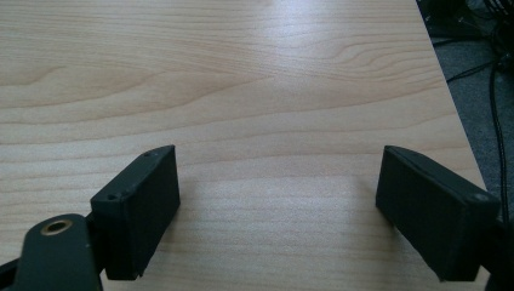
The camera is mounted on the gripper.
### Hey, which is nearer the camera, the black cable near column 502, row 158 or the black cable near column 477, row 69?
black cable near column 502, row 158

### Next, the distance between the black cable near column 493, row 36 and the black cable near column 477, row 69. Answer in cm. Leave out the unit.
21.9

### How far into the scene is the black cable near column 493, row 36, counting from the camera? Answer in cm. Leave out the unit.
121.7

